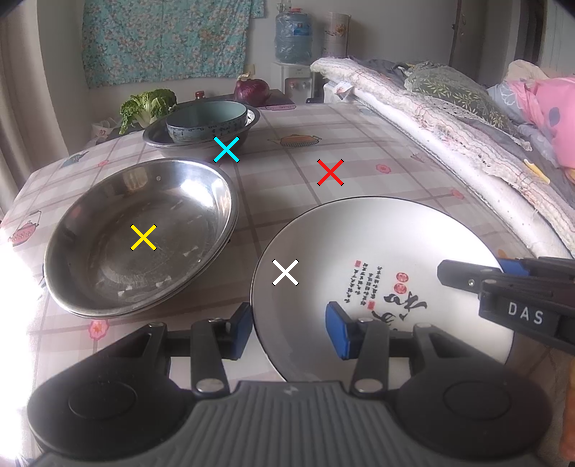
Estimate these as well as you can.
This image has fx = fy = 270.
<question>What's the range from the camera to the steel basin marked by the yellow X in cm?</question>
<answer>23.4</answer>
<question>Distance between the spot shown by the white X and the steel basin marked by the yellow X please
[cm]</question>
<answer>15.3</answer>
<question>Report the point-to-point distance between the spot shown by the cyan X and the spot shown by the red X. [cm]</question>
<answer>13.5</answer>
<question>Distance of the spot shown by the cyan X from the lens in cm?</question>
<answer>32.1</answer>
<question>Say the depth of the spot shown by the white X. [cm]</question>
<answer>17.6</answer>
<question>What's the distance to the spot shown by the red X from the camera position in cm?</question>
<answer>31.6</answer>
